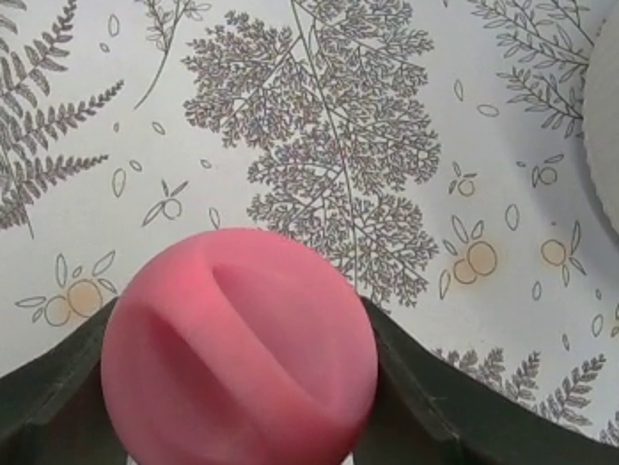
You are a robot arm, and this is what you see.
Is pixel (314, 228) further back in the scene than pixel (307, 343)?

yes

For this image, determine the depth of pixel (22, 432).

about 75 mm

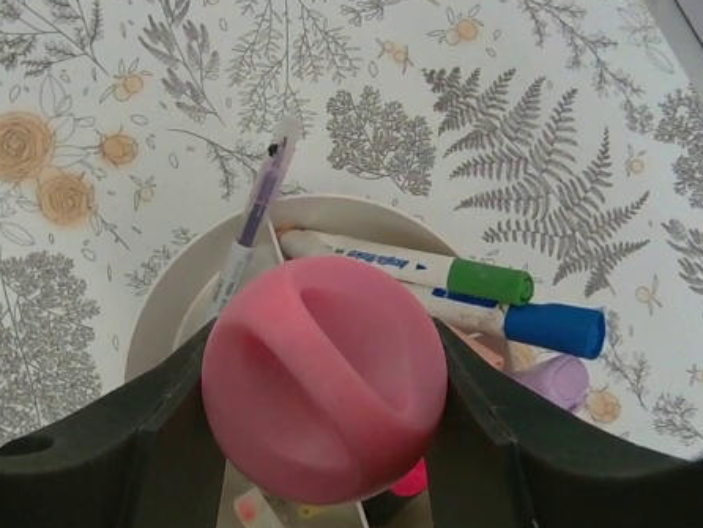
Is pixel (407, 383) further back in the scene than pixel (2, 171)?

no

For this image, determine the depth of pixel (331, 509).

about 249 mm

